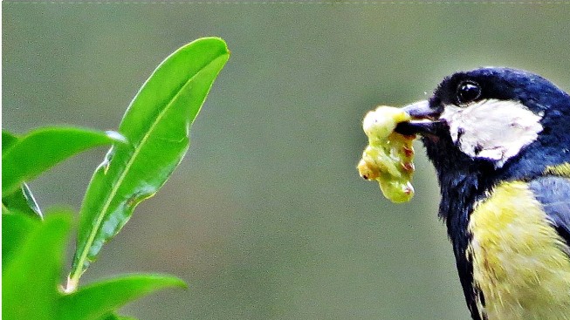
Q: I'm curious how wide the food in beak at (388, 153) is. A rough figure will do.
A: around 10 millimeters
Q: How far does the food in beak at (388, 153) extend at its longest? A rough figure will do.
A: around 18 millimeters
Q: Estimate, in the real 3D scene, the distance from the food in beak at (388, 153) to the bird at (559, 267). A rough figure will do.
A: around 42 millimeters
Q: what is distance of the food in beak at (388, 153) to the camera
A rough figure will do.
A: around 244 millimeters
